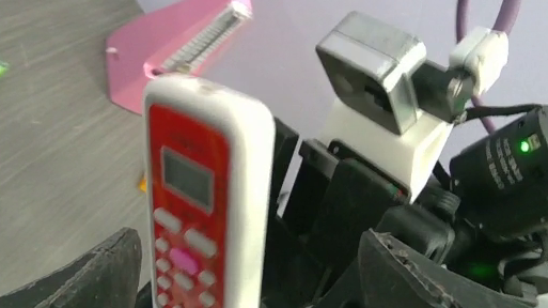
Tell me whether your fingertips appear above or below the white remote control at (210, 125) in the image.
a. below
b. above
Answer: a
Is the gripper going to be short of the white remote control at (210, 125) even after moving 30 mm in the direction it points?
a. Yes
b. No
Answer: b
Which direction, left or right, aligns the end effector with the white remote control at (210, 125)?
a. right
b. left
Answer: b
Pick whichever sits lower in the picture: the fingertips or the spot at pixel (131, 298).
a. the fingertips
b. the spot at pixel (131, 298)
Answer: b
